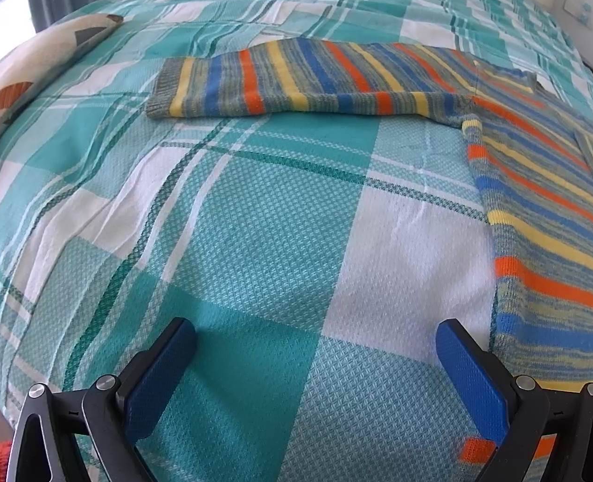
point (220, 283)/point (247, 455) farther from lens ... point (220, 283)
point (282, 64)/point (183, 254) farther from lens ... point (282, 64)
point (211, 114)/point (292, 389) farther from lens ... point (211, 114)
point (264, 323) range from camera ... 4 inches
